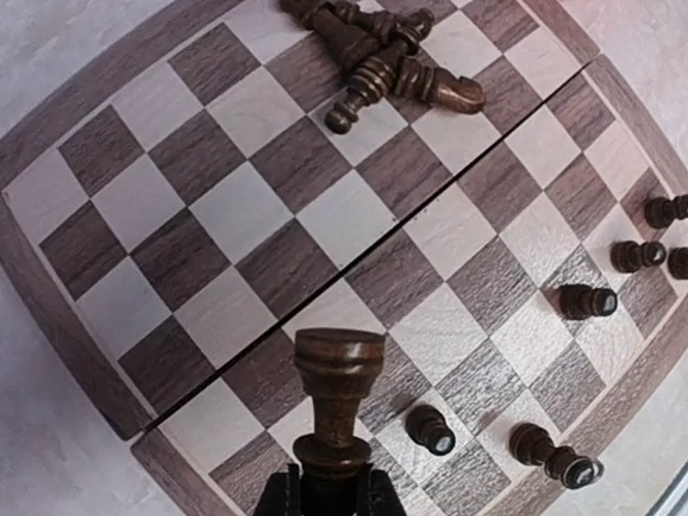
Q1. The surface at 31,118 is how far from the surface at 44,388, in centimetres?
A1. Around 12.6 cm, point to point.

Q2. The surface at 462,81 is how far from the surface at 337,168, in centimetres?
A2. Around 6.3 cm, point to point.

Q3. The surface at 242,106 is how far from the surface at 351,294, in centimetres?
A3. Around 8.8 cm, point to point.

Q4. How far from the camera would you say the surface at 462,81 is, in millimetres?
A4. Roughly 192 mm.

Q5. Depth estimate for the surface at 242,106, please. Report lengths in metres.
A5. Roughly 0.194 m.

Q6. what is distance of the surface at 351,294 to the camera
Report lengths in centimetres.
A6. Depth: 19.1 cm.

